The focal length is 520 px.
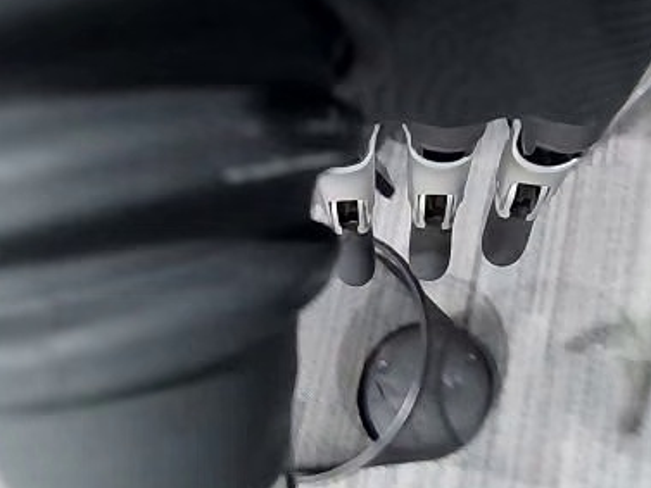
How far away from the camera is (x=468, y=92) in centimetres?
7.4

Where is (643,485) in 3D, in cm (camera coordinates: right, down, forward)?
(32.9, 25.1, 48.5)

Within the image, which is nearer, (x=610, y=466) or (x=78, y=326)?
(x=78, y=326)

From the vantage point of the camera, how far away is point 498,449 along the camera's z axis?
0.572 m

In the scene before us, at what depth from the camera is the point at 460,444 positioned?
0.584 m

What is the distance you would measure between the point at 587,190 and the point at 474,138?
58.7 cm

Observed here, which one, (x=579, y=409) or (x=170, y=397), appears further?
(x=579, y=409)

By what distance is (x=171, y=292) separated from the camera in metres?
0.054

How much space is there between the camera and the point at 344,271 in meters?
0.165

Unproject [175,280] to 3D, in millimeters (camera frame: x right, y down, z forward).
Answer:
(-15, 4, 54)

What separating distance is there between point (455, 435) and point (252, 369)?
589mm

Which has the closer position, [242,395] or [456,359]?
[242,395]

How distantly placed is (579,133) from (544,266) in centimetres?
57.3

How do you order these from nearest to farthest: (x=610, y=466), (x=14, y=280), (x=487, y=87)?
(x=14, y=280)
(x=487, y=87)
(x=610, y=466)

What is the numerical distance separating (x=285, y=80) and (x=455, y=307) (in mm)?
643

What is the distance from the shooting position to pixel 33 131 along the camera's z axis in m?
0.047

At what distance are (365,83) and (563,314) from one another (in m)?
0.600

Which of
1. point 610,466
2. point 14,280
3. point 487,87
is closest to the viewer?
point 14,280

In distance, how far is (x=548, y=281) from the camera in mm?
611

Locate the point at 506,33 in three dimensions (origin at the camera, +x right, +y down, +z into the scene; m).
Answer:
(0.022, -0.025, 0.064)

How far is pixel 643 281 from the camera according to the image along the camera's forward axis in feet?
1.821

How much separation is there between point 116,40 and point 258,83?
0.012 meters

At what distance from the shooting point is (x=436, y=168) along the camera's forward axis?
13.1 centimetres
